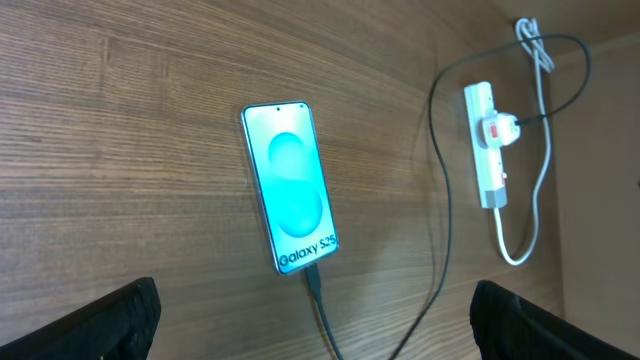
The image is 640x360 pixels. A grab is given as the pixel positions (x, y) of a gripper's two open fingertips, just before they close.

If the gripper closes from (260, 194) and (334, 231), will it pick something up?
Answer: No

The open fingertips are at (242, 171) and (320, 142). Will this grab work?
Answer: Yes

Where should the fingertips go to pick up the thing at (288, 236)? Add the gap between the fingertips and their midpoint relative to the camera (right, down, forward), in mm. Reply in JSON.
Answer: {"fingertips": [[247, 198], [327, 177]], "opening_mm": 88, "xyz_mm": [-26, 5, 292]}

